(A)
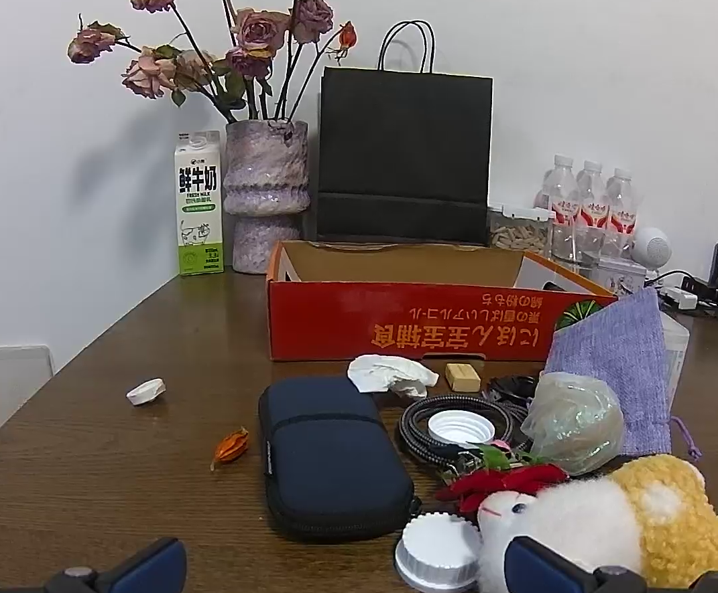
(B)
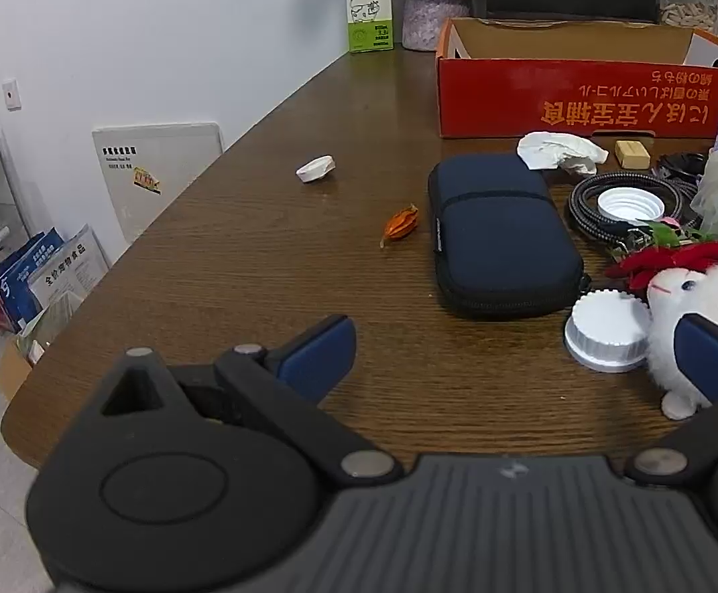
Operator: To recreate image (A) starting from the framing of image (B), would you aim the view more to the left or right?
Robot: Right.
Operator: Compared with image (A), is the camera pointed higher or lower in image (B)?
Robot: Lower.
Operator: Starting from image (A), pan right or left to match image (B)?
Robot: Left.
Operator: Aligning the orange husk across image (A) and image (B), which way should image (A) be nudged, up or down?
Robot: Up.
